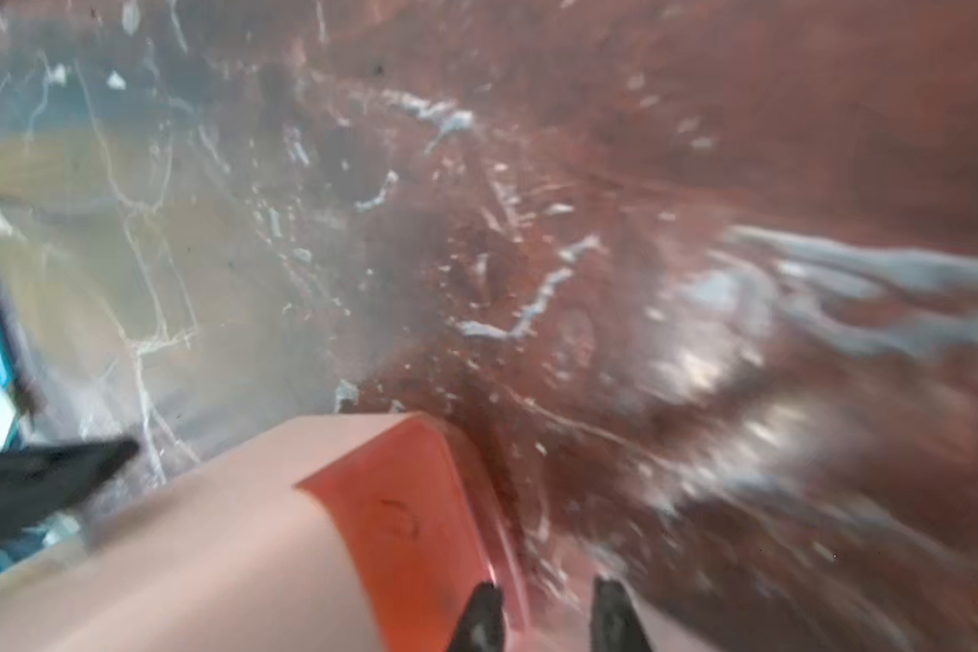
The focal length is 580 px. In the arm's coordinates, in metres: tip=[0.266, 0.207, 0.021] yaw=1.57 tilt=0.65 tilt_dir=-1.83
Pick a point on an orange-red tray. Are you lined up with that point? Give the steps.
Orange-red tray: pixel (411, 533)
Spot straight below the gripper: (592, 559)
Offset right in the picture ≈ -0.024 m
Offset up in the picture ≈ 0.008 m
Picture right, in the arm's axes = (cos(yaw), sin(yaw)) = (cos(1.57), sin(1.57)) = (0.001, 1.000)
Picture up, in the arm's axes = (-sin(yaw), cos(yaw)) = (-1.000, 0.001)
Move = offset right × picture right + offset up × picture up = -0.024 × (0.001, 1.000) + 0.008 × (-1.000, 0.001) = (-0.008, -0.024) m
Target = tip + move = (0.266, 0.207) + (-0.008, -0.024) = (0.258, 0.183) m
Distance to move = √((-0.008)² + (-0.024)²) = 0.025 m
Lined up (within 0.02 m)? 0.025 ≥ 0.02, so no
